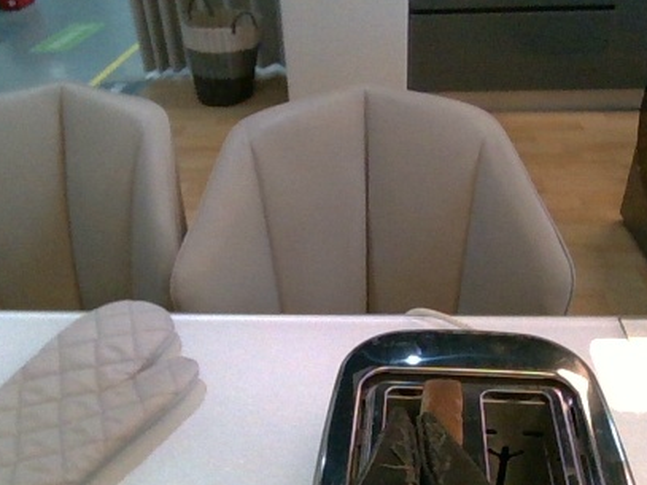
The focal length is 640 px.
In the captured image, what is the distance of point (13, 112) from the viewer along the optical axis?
931 mm

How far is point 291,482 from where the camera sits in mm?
525

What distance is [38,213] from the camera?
95.1 cm

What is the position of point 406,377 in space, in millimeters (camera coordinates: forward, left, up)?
(356, -47, -77)

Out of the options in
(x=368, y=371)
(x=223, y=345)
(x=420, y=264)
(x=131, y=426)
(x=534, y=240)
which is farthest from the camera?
(x=420, y=264)

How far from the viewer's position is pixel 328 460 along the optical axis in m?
0.311

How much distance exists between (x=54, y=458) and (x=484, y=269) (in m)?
0.548

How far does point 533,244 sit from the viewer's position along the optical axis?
0.771 m

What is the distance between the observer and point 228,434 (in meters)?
0.573

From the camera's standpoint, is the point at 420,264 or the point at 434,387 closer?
the point at 434,387

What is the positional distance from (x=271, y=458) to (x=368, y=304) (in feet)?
1.211

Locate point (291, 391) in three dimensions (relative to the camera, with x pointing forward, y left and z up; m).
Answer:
(0.615, 0.031, -0.147)

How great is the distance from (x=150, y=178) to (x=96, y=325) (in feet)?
0.831

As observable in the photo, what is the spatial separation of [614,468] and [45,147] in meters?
0.869

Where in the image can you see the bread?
(442, 403)

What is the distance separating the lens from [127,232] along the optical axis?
0.905m

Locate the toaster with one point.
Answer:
(487, 428)

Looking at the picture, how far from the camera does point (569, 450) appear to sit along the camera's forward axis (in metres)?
0.310

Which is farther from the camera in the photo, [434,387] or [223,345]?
[223,345]
